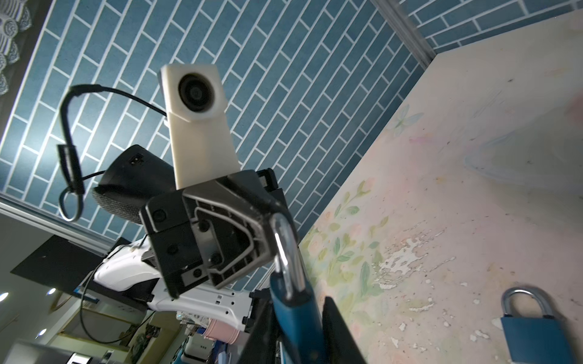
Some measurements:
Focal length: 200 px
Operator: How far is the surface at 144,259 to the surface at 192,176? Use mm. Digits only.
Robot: 221
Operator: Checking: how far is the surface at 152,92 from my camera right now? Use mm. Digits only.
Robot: 548
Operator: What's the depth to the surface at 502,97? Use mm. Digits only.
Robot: 377
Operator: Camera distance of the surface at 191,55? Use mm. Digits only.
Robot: 540
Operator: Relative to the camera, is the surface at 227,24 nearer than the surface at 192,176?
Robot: Nope.
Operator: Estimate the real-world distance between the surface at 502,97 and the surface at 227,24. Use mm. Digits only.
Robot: 629
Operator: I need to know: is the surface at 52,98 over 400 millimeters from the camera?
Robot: Yep.
